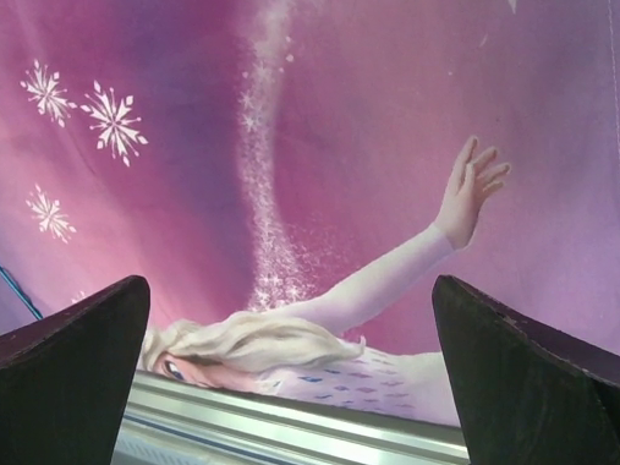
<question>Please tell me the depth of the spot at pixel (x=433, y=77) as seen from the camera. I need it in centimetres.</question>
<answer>Depth: 16.9 centimetres.</answer>
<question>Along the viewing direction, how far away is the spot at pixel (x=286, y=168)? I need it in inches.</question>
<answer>Depth: 8.5 inches.</answer>
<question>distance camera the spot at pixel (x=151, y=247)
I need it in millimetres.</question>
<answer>Looks like 292 millimetres.</answer>
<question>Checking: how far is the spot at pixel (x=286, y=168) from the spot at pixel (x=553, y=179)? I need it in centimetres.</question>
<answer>Straight line: 10.8 centimetres.</answer>
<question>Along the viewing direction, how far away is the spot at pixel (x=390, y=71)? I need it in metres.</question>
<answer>It's 0.175 metres away.</answer>
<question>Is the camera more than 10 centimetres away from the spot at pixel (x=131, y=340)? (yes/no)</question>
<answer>yes</answer>
